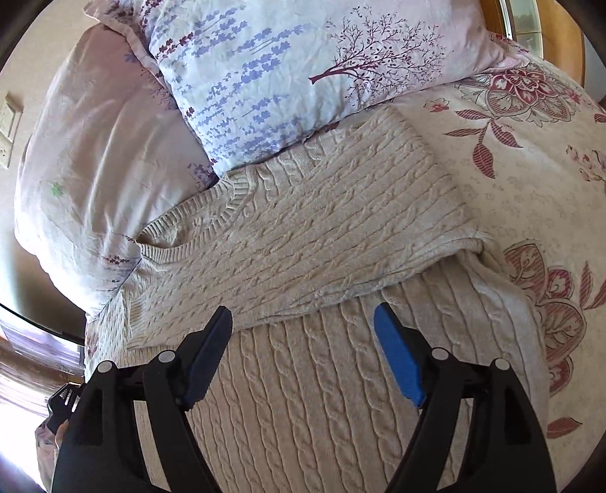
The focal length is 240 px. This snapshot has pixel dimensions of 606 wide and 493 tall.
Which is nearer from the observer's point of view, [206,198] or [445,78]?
[445,78]

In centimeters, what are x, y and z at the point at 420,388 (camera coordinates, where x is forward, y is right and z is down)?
(5.9, 3.8, 4.6)

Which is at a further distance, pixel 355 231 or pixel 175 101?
pixel 175 101

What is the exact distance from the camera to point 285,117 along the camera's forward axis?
0.646 feet

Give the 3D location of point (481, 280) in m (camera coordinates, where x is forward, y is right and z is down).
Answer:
(0.102, 0.099, 0.019)

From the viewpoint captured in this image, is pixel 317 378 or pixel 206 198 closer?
pixel 317 378

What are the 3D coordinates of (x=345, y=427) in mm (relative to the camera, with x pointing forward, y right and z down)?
(103, 24, 102)

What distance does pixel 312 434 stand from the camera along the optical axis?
0.356ft

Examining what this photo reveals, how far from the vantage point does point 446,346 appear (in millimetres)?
97

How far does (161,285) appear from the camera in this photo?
260mm

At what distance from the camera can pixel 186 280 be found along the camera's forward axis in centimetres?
23.4

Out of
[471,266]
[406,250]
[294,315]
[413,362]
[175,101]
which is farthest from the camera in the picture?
[175,101]

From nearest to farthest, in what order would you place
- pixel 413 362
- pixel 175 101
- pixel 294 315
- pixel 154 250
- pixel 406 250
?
1. pixel 413 362
2. pixel 406 250
3. pixel 294 315
4. pixel 175 101
5. pixel 154 250

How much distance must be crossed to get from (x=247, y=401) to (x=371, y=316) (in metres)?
0.107

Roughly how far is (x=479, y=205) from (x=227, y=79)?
0.235 meters

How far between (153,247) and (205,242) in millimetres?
113

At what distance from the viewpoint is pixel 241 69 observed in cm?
16.6

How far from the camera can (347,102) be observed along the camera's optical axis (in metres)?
0.191

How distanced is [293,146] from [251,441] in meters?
0.266

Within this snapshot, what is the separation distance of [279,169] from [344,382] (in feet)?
0.642

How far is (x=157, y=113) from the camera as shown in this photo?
207 mm

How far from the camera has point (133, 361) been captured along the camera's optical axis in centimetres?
23.4

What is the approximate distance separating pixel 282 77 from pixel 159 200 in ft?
0.681
